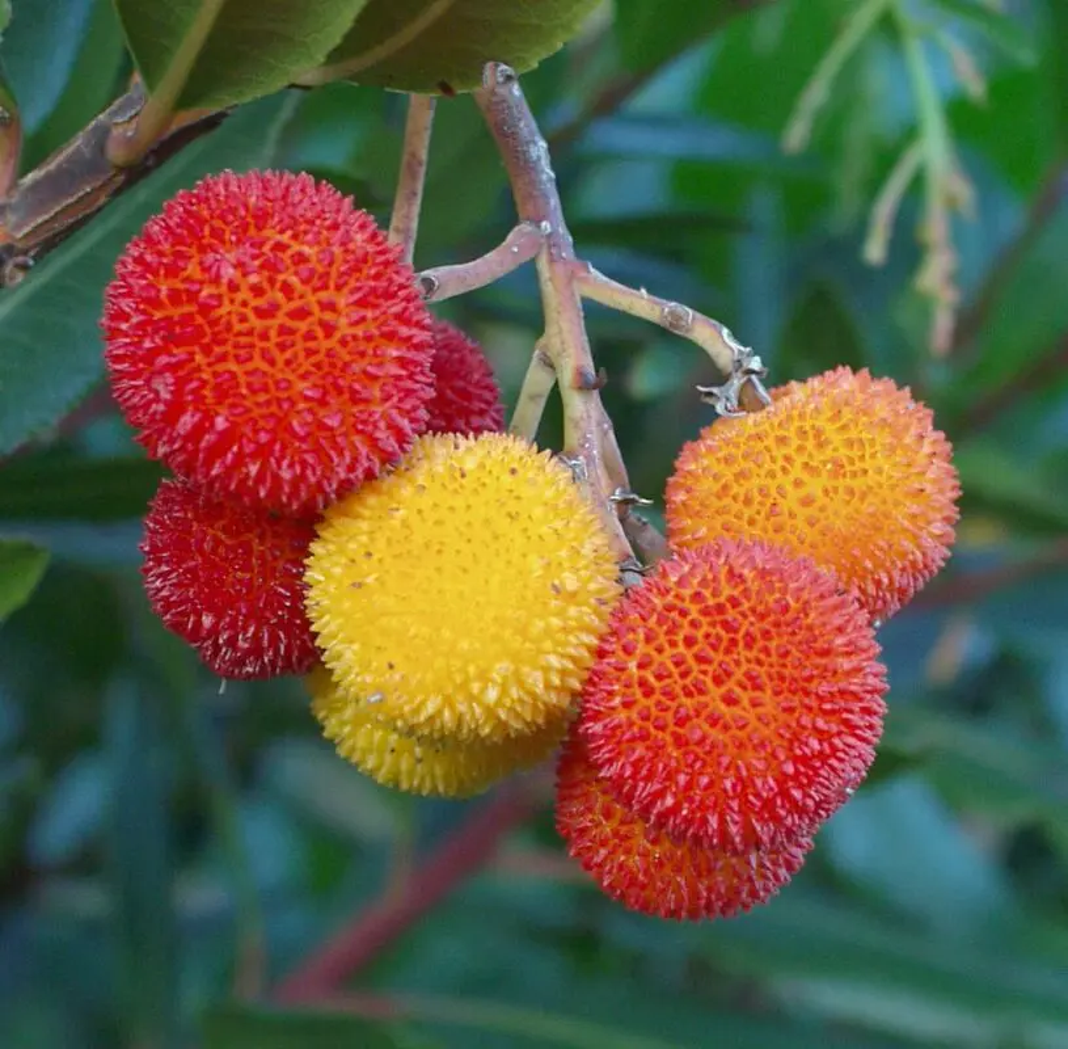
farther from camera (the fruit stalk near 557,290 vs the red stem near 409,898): The red stem.
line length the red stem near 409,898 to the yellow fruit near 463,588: 112 mm.
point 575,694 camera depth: 134 mm.
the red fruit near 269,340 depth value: 125 mm.
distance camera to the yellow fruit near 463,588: 129 mm.
